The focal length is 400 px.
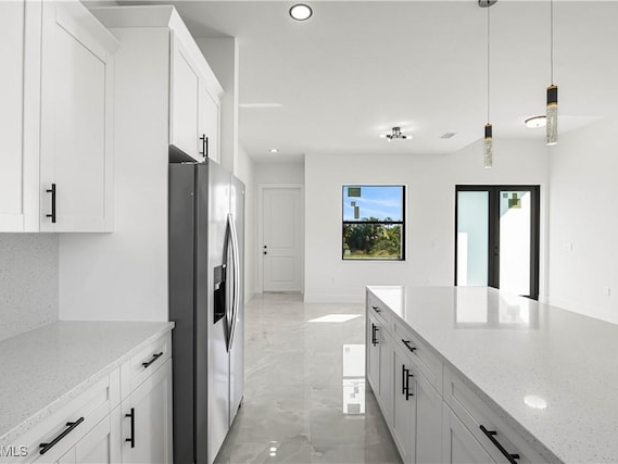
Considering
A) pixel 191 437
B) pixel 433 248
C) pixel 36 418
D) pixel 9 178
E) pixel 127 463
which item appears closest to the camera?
pixel 36 418

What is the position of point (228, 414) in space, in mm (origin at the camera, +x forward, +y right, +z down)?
(2364, -475, 1076)

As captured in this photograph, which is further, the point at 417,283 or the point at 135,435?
the point at 417,283

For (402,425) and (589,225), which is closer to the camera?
(402,425)

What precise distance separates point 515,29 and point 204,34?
2134 millimetres

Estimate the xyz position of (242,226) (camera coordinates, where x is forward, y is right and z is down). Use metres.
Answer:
(2.86, -0.47, -0.04)

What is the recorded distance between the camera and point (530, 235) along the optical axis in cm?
731

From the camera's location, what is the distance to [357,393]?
314 centimetres

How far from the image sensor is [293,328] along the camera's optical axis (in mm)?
5258

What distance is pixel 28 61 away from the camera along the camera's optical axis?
1297mm

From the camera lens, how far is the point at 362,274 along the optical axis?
7.32m

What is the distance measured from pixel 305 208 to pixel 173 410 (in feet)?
18.2

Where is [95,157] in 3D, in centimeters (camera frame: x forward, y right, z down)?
(175, -94, -33)

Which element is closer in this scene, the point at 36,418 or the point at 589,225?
the point at 36,418

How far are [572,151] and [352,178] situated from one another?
3.50 m

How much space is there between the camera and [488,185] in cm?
726

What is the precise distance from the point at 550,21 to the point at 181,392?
3147 mm

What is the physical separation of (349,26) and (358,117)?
230 cm

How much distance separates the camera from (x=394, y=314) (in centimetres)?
222

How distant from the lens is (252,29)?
2746 mm

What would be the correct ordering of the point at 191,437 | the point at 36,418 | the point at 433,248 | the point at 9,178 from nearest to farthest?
1. the point at 36,418
2. the point at 9,178
3. the point at 191,437
4. the point at 433,248

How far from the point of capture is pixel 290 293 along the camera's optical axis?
8.07 meters

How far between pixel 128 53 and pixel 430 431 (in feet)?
7.14
